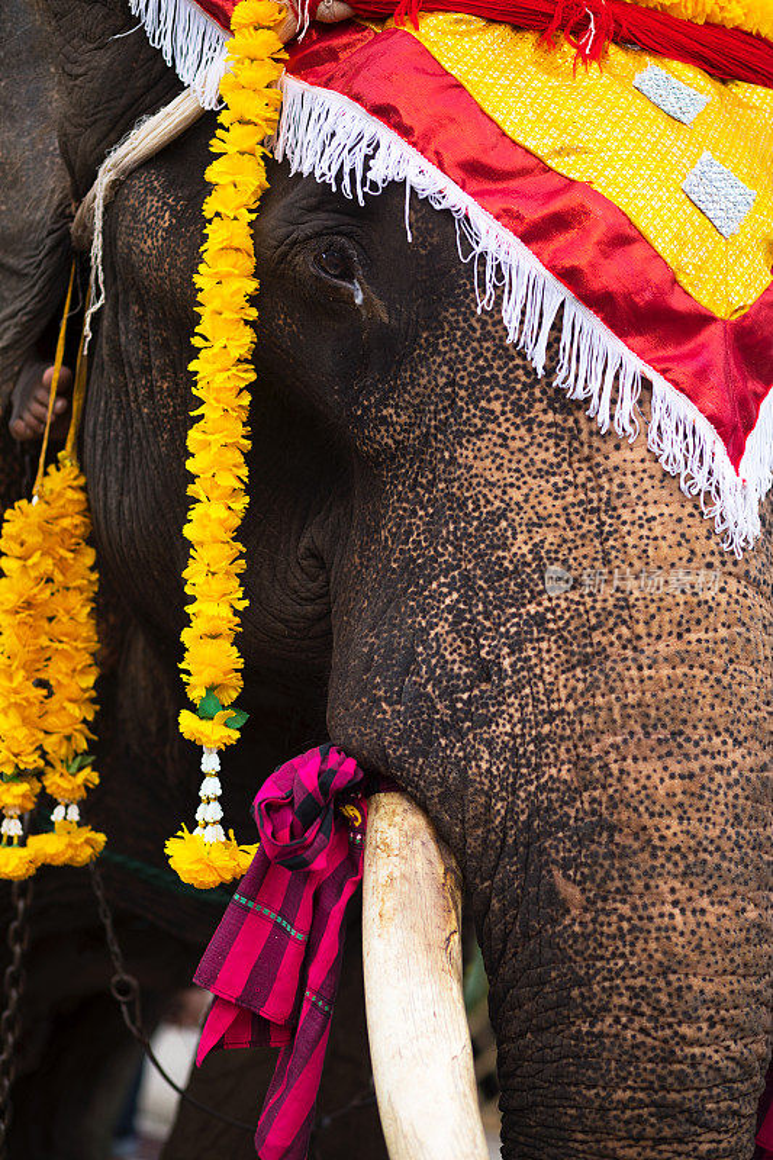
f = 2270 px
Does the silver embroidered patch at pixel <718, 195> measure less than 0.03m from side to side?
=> no
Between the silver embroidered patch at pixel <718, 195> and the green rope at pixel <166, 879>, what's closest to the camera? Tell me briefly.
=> Going with the silver embroidered patch.
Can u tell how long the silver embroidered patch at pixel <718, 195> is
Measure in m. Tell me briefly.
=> Roughly 0.08m at its longest.
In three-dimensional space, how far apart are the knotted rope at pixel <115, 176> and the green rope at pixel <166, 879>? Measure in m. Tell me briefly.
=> 1.29m
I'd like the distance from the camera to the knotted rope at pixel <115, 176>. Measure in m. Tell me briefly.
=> That's 2.78m.
